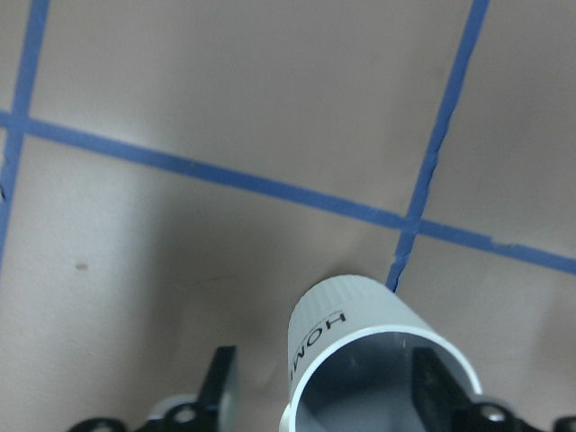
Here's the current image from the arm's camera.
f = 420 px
Which object has the greater depth, the point at (498, 409) or the point at (304, 234)?
[A] the point at (304, 234)
[B] the point at (498, 409)

[A] the point at (304, 234)

What is the distance between the camera and the point at (183, 103)?
[A] 15 inches
[B] 10 inches

[B] 10 inches

What distance is the point at (54, 20) from the camera at?
[A] 2 inches
[B] 19 inches
[C] 4 inches
[D] 9 inches

[D] 9 inches

